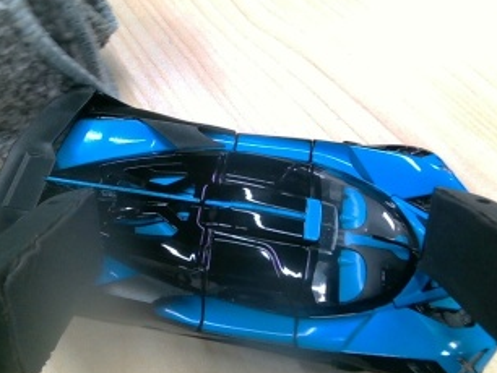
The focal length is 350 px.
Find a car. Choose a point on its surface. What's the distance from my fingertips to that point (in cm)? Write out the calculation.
Where the fingertips would meet: at (258, 203), depth: about 11.2 cm
Car: at (262, 227), depth: about 9.1 cm
Forward = object depth - fingertip depth = 9.1 - 11.2 = -2.1 cm
Right of the fingertips: about -0.1 cm
Down from the fingertips: about 0.5 cm
Total distance = sqrt(forward^2 + right^2 + down^2) = sqrt((-2.1)^2 + (-0.1)^2 + 0.5^2) = 2.2 cm
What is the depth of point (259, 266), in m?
0.089
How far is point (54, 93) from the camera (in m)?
0.118
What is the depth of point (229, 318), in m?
0.091
